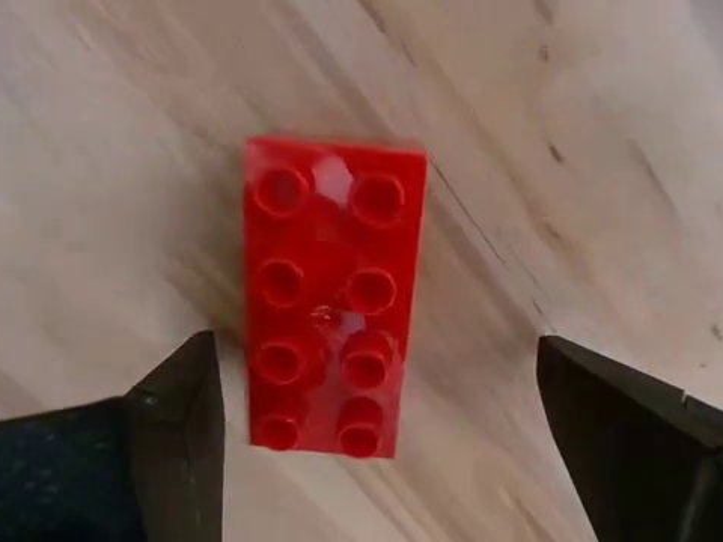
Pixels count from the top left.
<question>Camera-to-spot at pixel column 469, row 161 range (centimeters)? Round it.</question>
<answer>about 10 centimetres</answer>
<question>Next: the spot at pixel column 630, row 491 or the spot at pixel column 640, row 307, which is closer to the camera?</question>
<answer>the spot at pixel column 630, row 491</answer>
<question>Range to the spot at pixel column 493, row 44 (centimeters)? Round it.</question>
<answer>about 9 centimetres</answer>
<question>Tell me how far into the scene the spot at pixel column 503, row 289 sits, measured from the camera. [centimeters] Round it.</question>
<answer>about 11 centimetres</answer>
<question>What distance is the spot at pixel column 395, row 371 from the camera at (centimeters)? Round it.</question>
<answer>about 10 centimetres</answer>
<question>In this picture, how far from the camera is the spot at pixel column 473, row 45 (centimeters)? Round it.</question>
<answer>about 9 centimetres</answer>
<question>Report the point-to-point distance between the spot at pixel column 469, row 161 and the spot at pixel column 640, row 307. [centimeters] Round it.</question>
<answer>about 5 centimetres</answer>
